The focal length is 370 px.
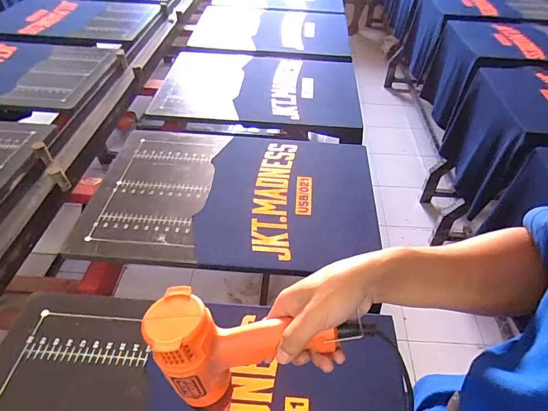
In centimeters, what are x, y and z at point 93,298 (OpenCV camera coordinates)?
(-29.8, 15.4, 62.8)

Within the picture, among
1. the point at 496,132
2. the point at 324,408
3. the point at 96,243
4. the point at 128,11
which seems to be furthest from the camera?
the point at 128,11

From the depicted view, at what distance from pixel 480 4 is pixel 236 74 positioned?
1601mm

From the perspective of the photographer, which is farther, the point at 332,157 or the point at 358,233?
the point at 332,157

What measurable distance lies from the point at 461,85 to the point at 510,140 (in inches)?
19.07

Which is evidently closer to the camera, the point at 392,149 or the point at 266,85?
the point at 266,85

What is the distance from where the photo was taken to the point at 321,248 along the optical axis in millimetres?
740

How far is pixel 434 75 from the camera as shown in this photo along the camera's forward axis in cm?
194.5

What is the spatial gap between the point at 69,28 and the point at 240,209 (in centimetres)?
140.1

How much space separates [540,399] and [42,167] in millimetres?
956

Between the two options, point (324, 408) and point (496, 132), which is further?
point (496, 132)

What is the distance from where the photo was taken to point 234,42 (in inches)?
62.75

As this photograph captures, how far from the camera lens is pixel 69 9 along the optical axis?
1.70 meters

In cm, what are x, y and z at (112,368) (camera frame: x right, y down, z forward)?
(-23.3, 23.6, 55.0)

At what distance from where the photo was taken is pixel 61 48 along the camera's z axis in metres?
1.35

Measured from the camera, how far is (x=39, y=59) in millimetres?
1271

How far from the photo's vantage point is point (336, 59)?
1324mm

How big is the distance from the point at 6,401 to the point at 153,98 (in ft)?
2.99

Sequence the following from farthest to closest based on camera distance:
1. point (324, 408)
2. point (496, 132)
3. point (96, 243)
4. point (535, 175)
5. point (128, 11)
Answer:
point (128, 11) > point (496, 132) > point (535, 175) > point (96, 243) > point (324, 408)

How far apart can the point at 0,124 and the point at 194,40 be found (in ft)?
2.58

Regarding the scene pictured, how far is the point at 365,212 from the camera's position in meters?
0.81

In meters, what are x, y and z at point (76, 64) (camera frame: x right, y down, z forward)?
(-0.674, -0.484, 1.295)

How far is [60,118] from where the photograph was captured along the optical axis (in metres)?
1.08
